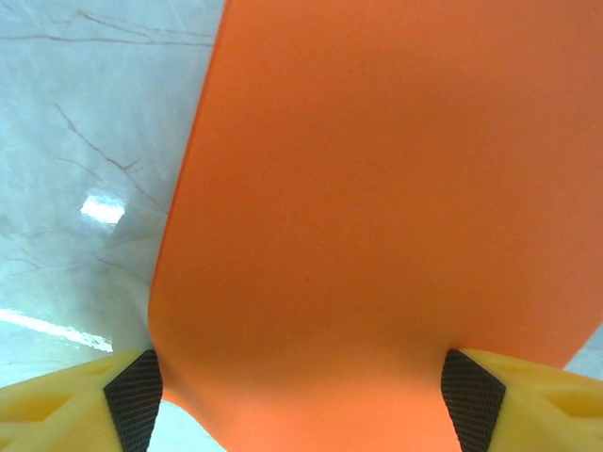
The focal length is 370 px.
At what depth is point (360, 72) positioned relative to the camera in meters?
0.066

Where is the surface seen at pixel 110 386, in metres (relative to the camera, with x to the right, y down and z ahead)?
(-0.036, 0.031, 0.072)

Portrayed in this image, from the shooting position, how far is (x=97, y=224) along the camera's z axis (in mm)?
78

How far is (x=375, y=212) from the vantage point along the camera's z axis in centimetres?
7.6

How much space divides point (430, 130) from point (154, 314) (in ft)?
0.236

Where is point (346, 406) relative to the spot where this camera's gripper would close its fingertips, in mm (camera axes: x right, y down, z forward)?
(11, 11, 3)

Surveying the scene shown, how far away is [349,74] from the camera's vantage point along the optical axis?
0.217 ft

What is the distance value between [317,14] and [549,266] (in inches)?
2.79

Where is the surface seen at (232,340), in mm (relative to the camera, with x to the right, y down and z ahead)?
(-15, 27, 88)

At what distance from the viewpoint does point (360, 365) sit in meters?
0.091

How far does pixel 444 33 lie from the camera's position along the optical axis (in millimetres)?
63

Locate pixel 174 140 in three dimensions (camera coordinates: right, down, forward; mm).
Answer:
(-24, -17, 71)

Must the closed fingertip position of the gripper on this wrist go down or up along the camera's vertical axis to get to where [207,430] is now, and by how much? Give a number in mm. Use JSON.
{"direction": "down", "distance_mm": 20}

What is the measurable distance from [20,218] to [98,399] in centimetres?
4.2

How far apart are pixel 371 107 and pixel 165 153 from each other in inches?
1.59

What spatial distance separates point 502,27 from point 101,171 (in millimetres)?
79

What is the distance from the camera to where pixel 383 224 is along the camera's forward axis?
0.253 feet

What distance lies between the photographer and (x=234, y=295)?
83 millimetres

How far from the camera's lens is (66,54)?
0.215 feet

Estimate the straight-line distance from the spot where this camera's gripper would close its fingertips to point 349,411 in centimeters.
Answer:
1.8

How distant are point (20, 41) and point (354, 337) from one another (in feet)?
0.292

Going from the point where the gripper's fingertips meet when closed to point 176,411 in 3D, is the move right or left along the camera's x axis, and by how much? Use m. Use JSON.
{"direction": "left", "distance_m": 0.034}
